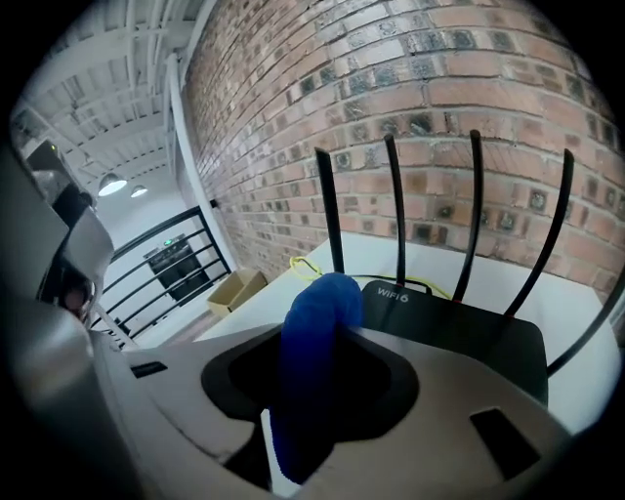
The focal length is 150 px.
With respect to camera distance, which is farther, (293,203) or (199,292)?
(199,292)

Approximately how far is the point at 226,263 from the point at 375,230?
1.649 metres

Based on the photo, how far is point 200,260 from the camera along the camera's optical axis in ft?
4.739

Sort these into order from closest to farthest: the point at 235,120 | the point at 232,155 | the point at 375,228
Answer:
the point at 375,228
the point at 235,120
the point at 232,155

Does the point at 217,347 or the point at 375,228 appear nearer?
the point at 217,347

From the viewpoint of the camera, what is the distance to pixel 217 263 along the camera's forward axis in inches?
62.00

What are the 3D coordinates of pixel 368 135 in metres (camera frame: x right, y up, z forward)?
(0.135, 0.277, 0.290)

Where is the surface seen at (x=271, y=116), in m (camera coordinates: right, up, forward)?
(-0.152, 0.497, 0.428)

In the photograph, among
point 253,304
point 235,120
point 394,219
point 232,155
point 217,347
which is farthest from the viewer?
point 232,155

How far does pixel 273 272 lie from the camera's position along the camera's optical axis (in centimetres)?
114.1

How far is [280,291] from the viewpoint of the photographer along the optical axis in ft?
1.001

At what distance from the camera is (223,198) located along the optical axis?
3.836 ft

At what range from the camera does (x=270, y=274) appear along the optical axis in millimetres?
1218

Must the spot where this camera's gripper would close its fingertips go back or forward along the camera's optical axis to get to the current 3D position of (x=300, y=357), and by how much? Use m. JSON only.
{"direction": "back", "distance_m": 0.028}

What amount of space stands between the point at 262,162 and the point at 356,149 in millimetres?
453

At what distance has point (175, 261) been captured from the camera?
122.3cm

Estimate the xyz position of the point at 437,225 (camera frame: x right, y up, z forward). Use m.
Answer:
(0.299, 0.059, 0.286)

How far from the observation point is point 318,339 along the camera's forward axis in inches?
3.39

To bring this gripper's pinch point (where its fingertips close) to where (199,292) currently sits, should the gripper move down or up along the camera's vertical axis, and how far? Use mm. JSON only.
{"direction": "down", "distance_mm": 457}

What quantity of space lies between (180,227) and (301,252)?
4.853 ft

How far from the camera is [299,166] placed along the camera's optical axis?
477mm

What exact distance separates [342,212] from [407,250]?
22.8 cm

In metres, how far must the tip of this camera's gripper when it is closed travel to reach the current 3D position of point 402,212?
0.159

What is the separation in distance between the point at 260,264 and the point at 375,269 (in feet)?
3.746

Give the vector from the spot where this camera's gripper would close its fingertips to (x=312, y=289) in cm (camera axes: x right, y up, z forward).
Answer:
(0.7, 2.2, 0.6)

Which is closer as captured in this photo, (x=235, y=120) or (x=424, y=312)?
(x=424, y=312)

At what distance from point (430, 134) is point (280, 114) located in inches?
18.45
